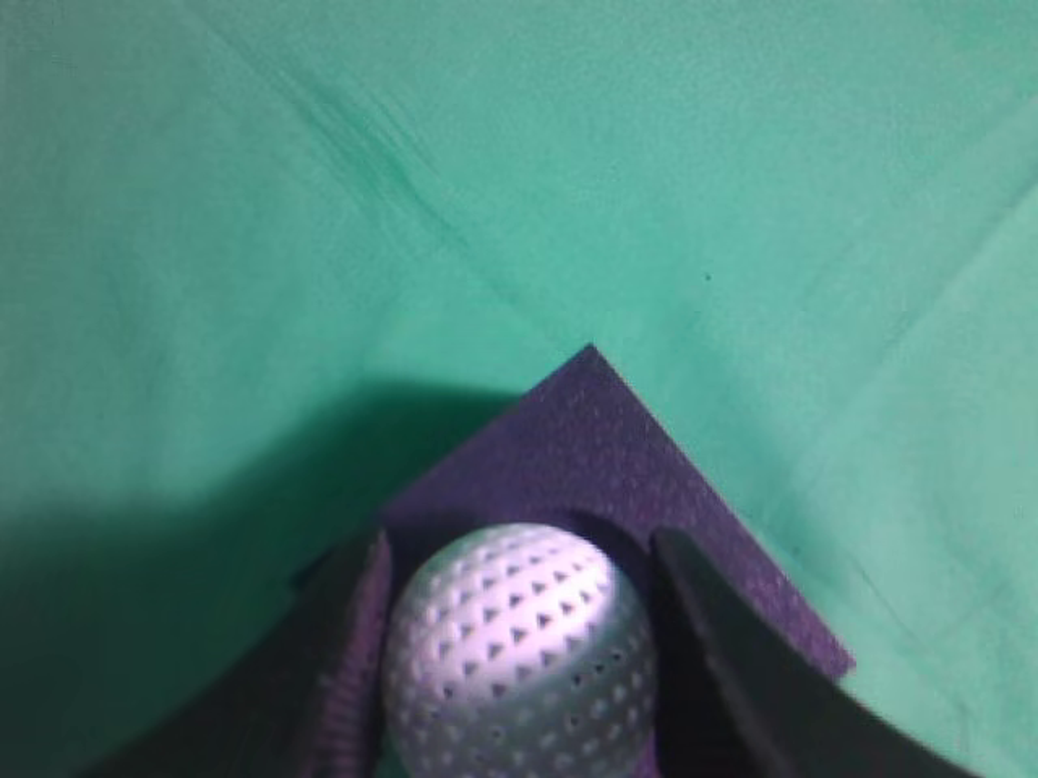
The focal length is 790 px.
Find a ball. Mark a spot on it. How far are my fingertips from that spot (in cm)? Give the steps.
Where the fingertips would meet: at (515, 526), depth: about 12.1 cm
Ball: at (523, 657), depth: about 10.0 cm
Ahead = object depth - fingertip depth = 10.0 - 12.1 = -2.1 cm
Right of the fingertips: about 0.1 cm
Down from the fingertips: about 1.2 cm
Total distance = sqrt(ahead^2 + right^2 + down^2) = sqrt((-2.1)^2 + 0.1^2 + 1.2^2) = 2.4 cm
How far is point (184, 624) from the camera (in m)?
0.253
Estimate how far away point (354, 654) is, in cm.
8.5
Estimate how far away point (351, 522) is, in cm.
25.4
